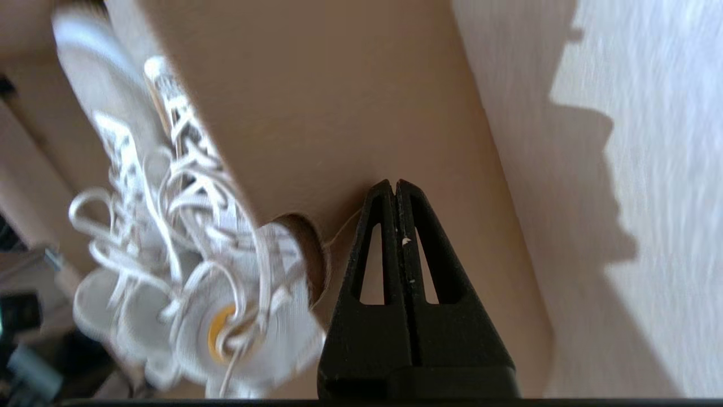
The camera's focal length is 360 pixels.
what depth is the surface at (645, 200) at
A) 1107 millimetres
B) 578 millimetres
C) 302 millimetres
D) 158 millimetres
D
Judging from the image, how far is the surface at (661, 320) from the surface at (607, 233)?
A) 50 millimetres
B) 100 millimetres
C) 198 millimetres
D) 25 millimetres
A
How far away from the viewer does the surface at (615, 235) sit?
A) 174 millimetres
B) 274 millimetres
A
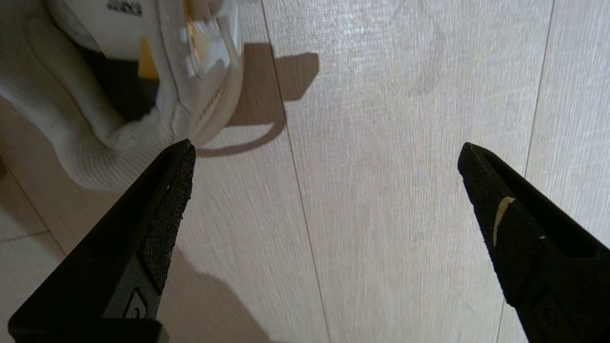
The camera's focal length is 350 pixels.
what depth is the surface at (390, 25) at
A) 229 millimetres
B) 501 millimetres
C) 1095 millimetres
A
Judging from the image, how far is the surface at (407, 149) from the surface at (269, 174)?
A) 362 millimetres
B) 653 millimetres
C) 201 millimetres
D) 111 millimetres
D
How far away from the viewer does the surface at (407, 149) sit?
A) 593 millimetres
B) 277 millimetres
B
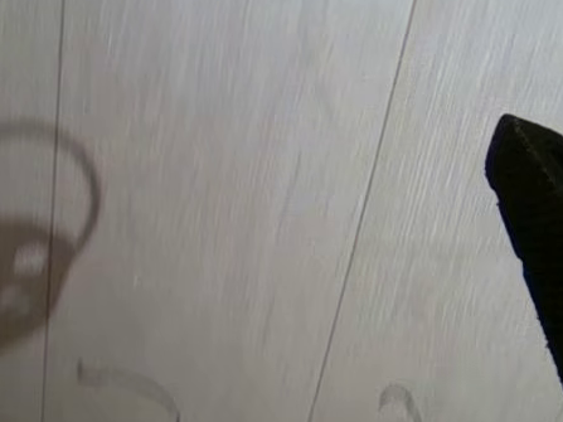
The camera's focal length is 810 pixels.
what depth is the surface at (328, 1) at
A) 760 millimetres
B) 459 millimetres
B
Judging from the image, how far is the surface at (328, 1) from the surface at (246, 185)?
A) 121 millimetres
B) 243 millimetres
A
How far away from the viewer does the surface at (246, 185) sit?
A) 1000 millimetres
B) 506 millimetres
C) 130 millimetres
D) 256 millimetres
B
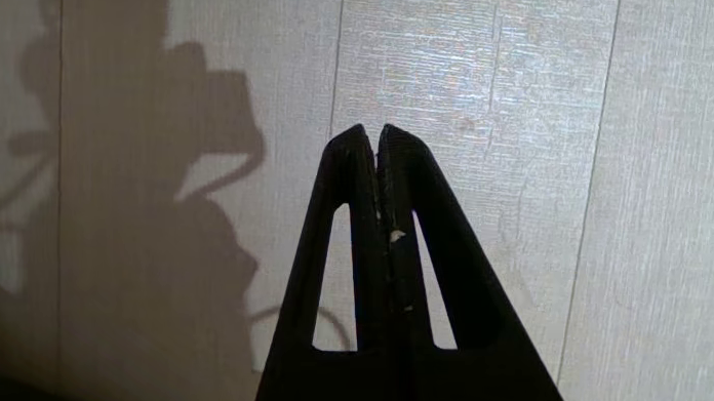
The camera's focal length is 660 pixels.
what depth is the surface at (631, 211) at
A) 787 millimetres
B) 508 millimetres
B
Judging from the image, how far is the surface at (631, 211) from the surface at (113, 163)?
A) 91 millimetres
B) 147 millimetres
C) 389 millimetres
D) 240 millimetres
C
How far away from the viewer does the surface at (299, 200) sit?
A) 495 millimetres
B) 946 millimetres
A
